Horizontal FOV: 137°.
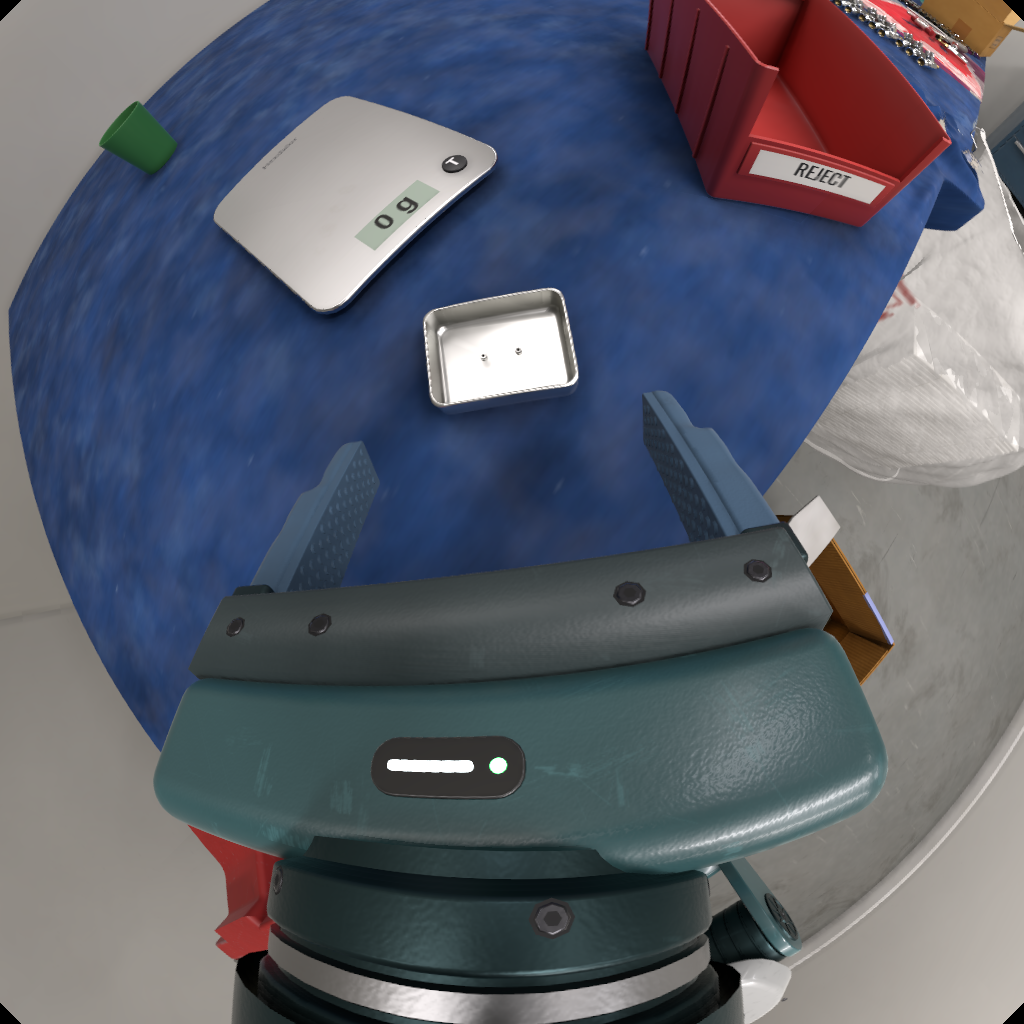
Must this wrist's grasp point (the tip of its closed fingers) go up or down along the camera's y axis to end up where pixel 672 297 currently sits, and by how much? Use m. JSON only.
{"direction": "up", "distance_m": 0.104}

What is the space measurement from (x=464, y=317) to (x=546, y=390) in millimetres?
72

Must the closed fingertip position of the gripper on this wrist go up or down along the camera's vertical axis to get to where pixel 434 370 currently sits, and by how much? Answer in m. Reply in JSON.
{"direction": "up", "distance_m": 0.053}

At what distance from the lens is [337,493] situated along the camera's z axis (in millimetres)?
127

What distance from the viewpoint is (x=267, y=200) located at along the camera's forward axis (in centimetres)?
24.2

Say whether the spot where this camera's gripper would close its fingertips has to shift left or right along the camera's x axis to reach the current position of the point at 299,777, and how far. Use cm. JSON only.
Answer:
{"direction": "left", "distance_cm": 2.4}

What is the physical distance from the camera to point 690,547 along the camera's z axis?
6.4 cm

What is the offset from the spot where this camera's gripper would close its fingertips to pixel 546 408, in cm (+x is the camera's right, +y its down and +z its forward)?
(2.3, -3.2, 8.5)

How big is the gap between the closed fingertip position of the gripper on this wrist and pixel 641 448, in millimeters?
109

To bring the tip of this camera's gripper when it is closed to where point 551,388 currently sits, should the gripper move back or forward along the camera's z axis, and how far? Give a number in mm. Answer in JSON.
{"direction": "forward", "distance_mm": 62}

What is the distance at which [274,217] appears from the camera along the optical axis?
0.24 meters

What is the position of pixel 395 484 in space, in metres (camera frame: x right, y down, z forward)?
(-0.069, -0.016, 0.245)

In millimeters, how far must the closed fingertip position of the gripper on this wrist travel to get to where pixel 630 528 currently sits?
111

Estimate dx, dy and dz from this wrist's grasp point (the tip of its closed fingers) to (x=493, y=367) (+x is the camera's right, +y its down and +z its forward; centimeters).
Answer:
(-0.7, -5.7, 8.6)

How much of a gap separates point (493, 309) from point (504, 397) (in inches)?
2.32

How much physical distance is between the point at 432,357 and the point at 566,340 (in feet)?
0.25

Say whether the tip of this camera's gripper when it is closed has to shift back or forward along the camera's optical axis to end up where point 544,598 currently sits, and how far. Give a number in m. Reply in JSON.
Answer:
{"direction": "back", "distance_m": 0.088}

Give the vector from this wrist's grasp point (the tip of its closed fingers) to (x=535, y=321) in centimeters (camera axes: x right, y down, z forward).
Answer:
(1.7, -8.5, 8.3)

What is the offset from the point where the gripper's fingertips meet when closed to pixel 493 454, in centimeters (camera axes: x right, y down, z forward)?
(-0.7, -0.6, 8.8)

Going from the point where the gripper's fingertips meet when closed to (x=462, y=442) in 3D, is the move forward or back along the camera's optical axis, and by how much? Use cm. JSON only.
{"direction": "forward", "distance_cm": 9.0}
